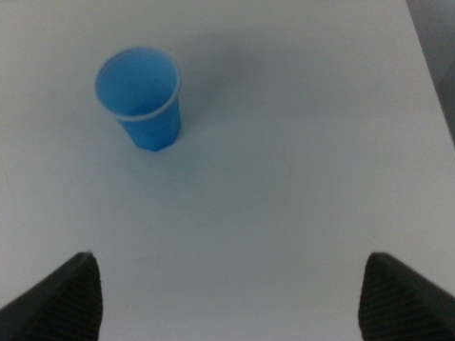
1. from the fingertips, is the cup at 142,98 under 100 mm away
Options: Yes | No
No
